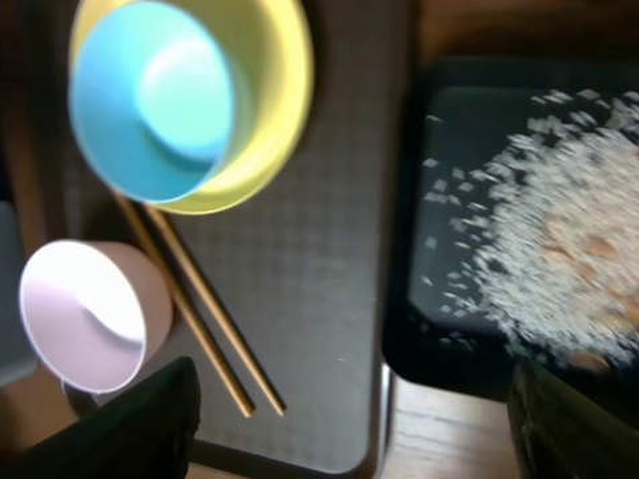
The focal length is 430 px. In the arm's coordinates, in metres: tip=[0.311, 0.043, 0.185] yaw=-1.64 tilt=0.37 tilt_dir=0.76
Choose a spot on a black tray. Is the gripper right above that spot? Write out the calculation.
Black tray: pixel (446, 353)
Spot straight below the gripper: (433, 241)
Error right in the picture ≈ 0.012 m
Error up in the picture ≈ -0.074 m
Picture right, in the arm's axes = (cos(yaw), sin(yaw)) = (cos(-1.64), sin(-1.64)) = (-0.069, -0.998)
Picture up, in the arm's axes = (-sin(yaw), cos(yaw)) = (0.998, -0.069)
Move = error right × picture right + error up × picture up = 0.012 × (-0.069, -0.998) + (-0.074) × (0.998, -0.069) = (-0.075, -0.007) m
New position = tip + move = (0.311, 0.043) + (-0.075, -0.007) = (0.236, 0.036) m
Length of the move = √((-0.075)² + (-0.007)²) = 0.075 m
Lined up (within 0.02 m)? 0.075 ≥ 0.02, so no
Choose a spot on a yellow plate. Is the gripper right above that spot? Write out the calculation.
Yellow plate: pixel (260, 27)
Spot straight below the gripper: (433, 241)
Error right in the picture ≈ -0.116 m
Error up in the picture ≈ 0.136 m
Picture right, in the arm's axes = (cos(yaw), sin(yaw)) = (cos(-1.64), sin(-1.64)) = (-0.069, -0.998)
Picture up, in the arm's axes = (-sin(yaw), cos(yaw)) = (0.998, -0.069)
Move = error right × picture right + error up × picture up = -0.116 × (-0.069, -0.998) + 0.136 × (0.998, -0.069) = (0.144, 0.106) m
New position = tip + move = (0.311, 0.043) + (0.144, 0.106) = (0.455, 0.149) m
Length of the move = √(0.144² + 0.106²) = 0.179 m
Lined up (within 0.02 m)? 0.179 ≥ 0.02, so no
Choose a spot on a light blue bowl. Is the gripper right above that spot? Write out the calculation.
Light blue bowl: pixel (153, 108)
Spot straight below the gripper: (433, 241)
Error right in the picture ≈ -0.205 m
Error up in the picture ≈ 0.088 m
Picture right, in the arm's axes = (cos(yaw), sin(yaw)) = (cos(-1.64), sin(-1.64)) = (-0.069, -0.998)
Picture up, in the arm's axes = (-sin(yaw), cos(yaw)) = (0.998, -0.069)
Move = error right × picture right + error up × picture up = -0.205 × (-0.069, -0.998) + 0.088 × (0.998, -0.069) = (0.102, 0.199) m
New position = tip + move = (0.311, 0.043) + (0.102, 0.199) = (0.413, 0.242) m
Length of the move = √(0.102² + 0.199²) = 0.224 m
Lined up (within 0.02 m)? 0.224 ≥ 0.02, so no
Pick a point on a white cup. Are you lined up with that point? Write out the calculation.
White cup: pixel (93, 294)
Spot straight below the gripper: (433, 241)
Error right in the picture ≈ -0.282 m
Error up in the picture ≈ -0.063 m
Picture right, in the arm's axes = (cos(yaw), sin(yaw)) = (cos(-1.64), sin(-1.64)) = (-0.069, -0.998)
Picture up, in the arm's axes = (-sin(yaw), cos(yaw)) = (0.998, -0.069)
Move = error right × picture right + error up × picture up = -0.282 × (-0.069, -0.998) + (-0.063) × (0.998, -0.069) = (-0.043, 0.286) m
New position = tip + move = (0.311, 0.043) + (-0.043, 0.286) = (0.268, 0.329) m
Length of the move = √((-0.043)² + 0.286²) = 0.289 m
Lined up (within 0.02 m)? 0.289 ≥ 0.02, so no
